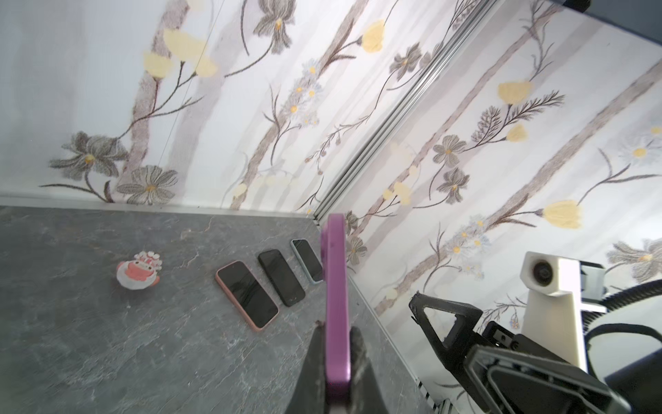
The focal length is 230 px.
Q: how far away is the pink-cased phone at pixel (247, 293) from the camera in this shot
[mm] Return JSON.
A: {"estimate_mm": 500}
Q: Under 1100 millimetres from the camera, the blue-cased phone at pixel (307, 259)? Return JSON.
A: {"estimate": true}
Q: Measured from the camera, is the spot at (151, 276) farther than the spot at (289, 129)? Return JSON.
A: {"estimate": false}
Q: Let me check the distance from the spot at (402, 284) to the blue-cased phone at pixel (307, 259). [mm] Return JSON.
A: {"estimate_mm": 348}
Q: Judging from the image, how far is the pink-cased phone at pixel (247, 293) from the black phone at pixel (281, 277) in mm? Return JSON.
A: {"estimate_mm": 111}
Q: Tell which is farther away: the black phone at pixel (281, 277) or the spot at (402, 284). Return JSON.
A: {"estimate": "spot at (402, 284)"}
